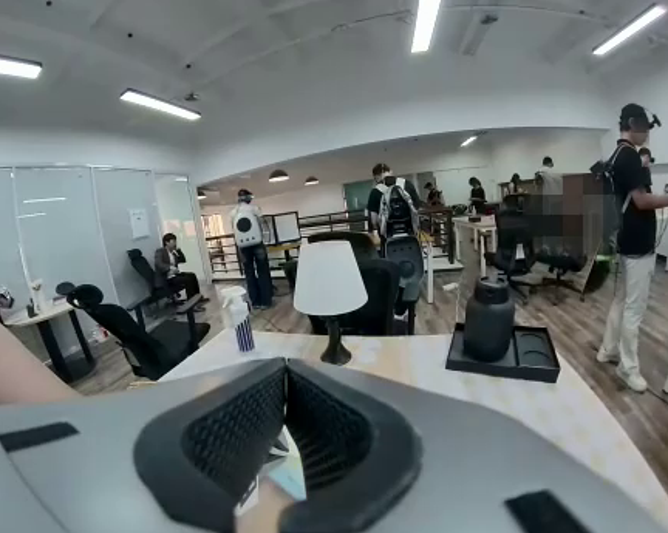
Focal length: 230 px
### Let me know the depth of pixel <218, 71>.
2.70m

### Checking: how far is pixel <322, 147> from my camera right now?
3.43m

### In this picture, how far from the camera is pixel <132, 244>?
2.74m

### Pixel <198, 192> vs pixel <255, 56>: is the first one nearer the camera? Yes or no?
no

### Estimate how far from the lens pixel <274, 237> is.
3.33m

